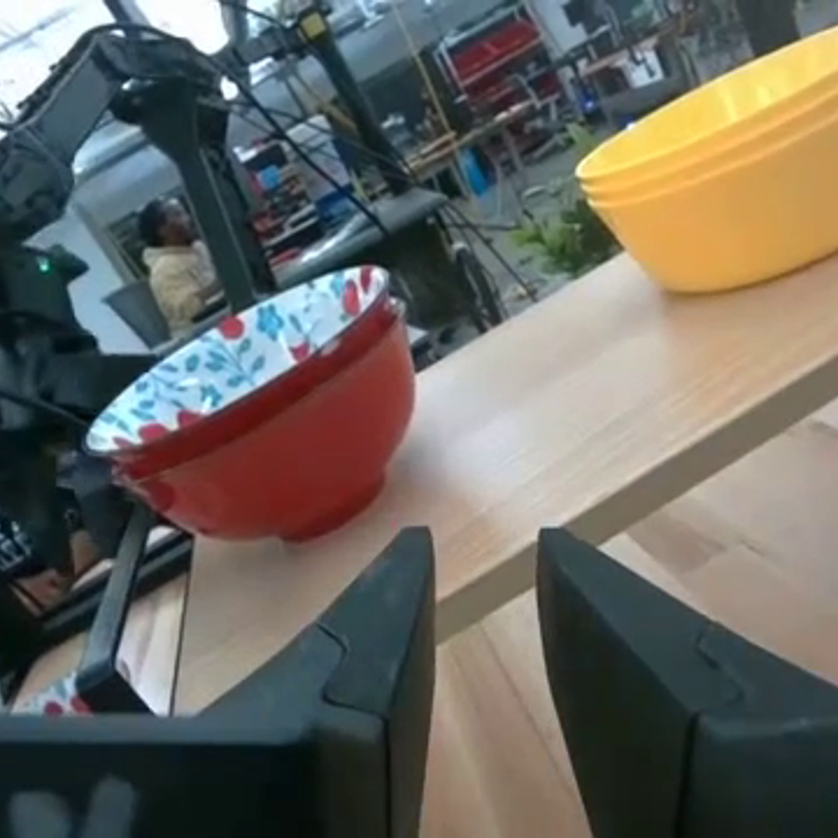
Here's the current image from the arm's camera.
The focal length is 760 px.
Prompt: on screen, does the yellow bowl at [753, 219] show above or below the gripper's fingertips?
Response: Above

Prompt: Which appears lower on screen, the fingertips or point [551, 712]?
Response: Point [551, 712]

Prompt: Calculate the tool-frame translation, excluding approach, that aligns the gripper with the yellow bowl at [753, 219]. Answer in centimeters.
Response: Right 10.5 centimeters, up 3.1 centimeters

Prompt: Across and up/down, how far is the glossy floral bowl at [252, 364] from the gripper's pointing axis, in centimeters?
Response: Left 7.9 centimeters, down 3.3 centimeters

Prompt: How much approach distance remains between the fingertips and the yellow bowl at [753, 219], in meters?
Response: ~0.168 meters

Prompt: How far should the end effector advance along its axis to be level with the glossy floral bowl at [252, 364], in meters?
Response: ~0.213 meters

